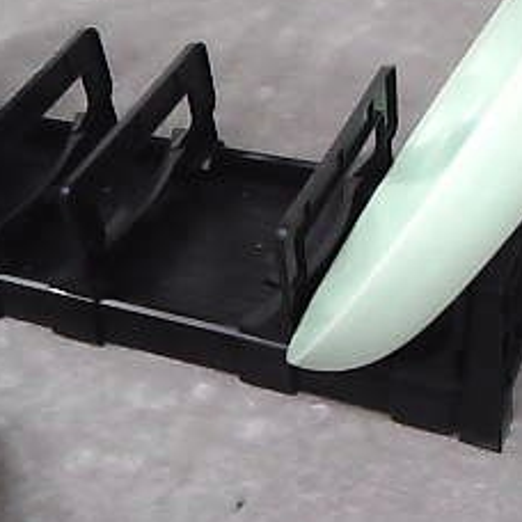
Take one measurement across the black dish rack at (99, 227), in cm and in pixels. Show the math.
True size ≈ 11.8 cm
Edge pixels: (104, 341), (177, 57)
Apparent size = √((177 - 104)² + (341 - 57)²) = 293 px
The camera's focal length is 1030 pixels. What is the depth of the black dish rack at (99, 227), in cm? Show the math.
Distance from the camera = focal length · true size / apparent size = 1030 · 11.8 / 293 = 41.5 cm
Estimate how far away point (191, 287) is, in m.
0.430
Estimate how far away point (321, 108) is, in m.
0.512
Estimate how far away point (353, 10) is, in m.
0.571
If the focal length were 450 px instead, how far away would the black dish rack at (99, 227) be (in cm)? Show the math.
Distance from the camera = focal length · true size / apparent size = 450 · 11.8 / 293 = 18.1 cm
